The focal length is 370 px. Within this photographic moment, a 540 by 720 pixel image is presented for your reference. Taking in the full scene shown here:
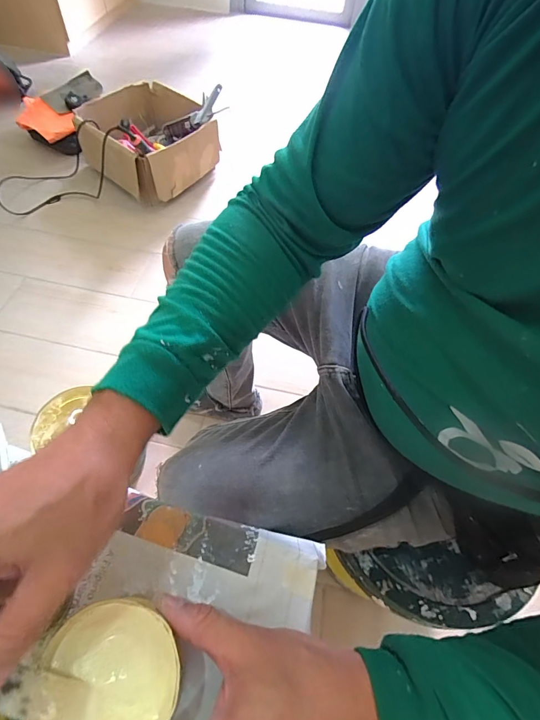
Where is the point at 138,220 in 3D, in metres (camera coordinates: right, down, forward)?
(-0.442, -0.468, 1.198)

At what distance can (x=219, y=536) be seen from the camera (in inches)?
11.78

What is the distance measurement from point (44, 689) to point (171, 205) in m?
1.305

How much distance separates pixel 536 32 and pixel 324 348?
33.0cm

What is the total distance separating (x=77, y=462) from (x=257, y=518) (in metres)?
0.271

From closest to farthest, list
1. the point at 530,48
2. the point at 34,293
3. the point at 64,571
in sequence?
the point at 530,48
the point at 64,571
the point at 34,293

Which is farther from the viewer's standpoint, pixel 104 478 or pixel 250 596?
pixel 250 596

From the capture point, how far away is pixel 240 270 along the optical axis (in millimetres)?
292

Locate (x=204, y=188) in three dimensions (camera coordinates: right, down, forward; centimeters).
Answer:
(-24.8, -64.5, 134.9)

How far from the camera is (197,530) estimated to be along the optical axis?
11.80 inches

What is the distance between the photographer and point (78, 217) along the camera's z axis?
1164 mm

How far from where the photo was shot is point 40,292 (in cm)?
103.1

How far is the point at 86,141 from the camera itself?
3.821 ft

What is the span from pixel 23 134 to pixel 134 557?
66.88 inches

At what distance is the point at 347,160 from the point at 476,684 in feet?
1.100

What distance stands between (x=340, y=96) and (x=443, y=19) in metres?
0.070

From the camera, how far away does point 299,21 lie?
2065 millimetres

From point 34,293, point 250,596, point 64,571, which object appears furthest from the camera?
point 34,293

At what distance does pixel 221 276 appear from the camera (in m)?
0.285

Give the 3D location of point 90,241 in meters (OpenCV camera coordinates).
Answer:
(-0.569, -0.378, 1.130)

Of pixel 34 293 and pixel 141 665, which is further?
pixel 34 293

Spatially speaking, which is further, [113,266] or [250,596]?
[113,266]

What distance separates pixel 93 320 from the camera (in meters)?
1.015
